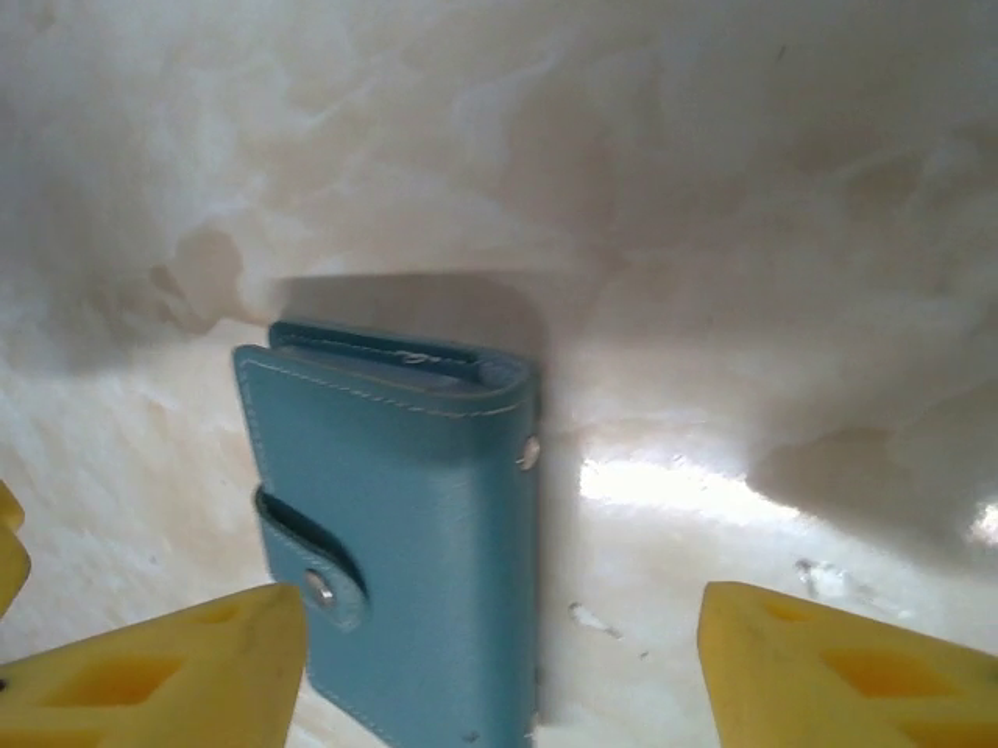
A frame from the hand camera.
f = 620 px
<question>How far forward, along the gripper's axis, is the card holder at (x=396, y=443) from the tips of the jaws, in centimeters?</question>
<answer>3</answer>
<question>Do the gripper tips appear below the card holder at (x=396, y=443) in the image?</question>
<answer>yes</answer>
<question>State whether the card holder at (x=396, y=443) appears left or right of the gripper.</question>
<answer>left</answer>
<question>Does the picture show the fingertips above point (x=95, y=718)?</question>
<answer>yes</answer>
